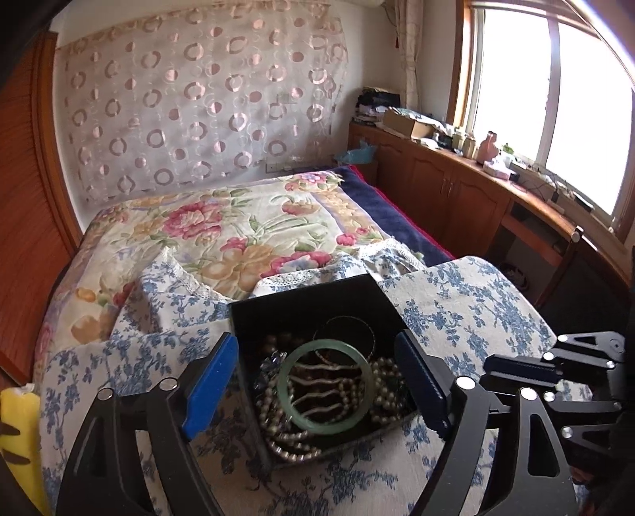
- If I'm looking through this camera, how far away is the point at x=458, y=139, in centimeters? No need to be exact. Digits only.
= 131
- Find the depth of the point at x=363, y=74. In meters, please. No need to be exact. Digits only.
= 1.59
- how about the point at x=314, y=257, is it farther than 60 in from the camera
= no
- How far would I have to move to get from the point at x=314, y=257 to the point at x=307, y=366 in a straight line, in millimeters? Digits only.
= 569
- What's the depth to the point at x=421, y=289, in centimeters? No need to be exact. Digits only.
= 28
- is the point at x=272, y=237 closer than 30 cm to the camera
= no
